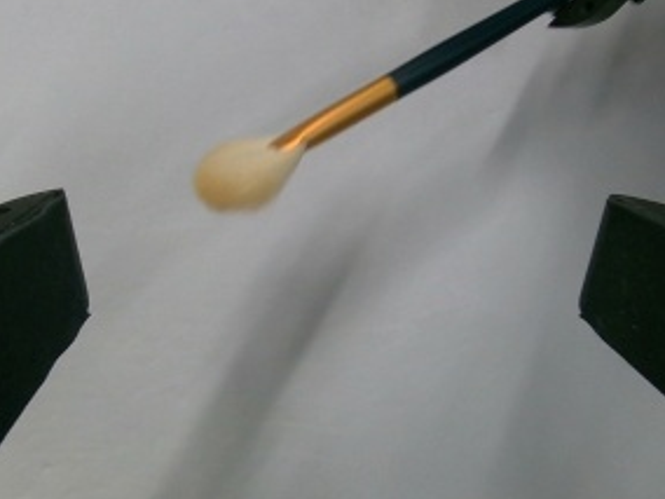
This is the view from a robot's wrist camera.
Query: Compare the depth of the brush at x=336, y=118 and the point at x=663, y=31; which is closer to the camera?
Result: The brush at x=336, y=118.
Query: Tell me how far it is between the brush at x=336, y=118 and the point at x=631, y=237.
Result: 0.075 m.
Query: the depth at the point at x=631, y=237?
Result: 0.081 m.
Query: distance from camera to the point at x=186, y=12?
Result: 0.216 m.
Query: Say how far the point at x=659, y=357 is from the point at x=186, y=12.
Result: 0.213 m.
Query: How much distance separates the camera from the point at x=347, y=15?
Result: 0.219 m.
